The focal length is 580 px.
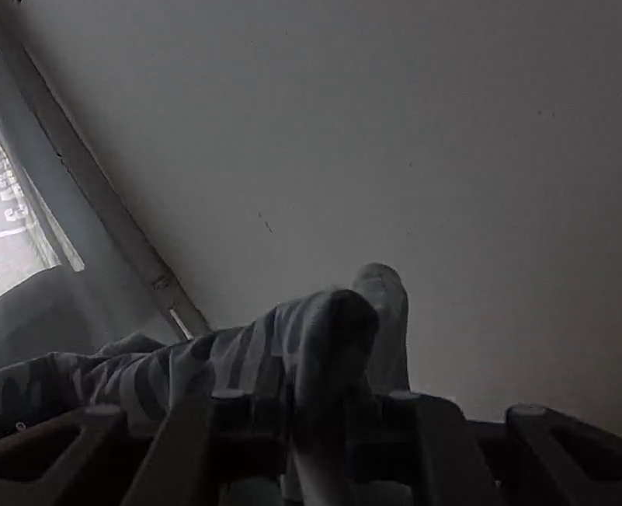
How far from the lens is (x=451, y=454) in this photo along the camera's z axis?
0.256 ft

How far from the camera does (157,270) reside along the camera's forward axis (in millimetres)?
665

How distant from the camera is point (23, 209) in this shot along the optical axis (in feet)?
2.03

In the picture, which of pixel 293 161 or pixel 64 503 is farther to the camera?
pixel 293 161

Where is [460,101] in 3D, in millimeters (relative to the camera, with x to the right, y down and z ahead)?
(76, -76, 279)

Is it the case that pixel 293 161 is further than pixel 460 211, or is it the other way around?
pixel 293 161

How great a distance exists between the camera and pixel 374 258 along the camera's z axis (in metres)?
0.40

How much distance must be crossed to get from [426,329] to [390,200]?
10.1 centimetres

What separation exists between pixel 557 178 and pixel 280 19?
193 mm

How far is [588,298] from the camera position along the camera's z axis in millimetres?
280

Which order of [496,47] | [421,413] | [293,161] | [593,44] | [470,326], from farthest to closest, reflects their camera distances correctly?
[293,161]
[470,326]
[496,47]
[593,44]
[421,413]

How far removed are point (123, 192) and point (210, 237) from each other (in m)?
0.16

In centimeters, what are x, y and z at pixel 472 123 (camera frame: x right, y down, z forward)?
(8.2, -6.5, 28.1)

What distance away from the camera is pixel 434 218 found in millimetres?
335

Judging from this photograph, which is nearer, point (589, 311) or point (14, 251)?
point (589, 311)

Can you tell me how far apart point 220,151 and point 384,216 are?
168 mm

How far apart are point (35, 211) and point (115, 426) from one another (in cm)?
61.6

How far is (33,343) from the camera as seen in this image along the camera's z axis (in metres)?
0.58

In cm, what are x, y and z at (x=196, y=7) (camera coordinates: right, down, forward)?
(-8.4, -17.8, 38.8)

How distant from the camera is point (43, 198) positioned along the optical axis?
0.62 meters

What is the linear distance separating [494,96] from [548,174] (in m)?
0.05

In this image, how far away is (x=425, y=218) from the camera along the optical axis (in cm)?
34.1

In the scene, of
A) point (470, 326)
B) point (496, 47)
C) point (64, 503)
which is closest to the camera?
point (64, 503)
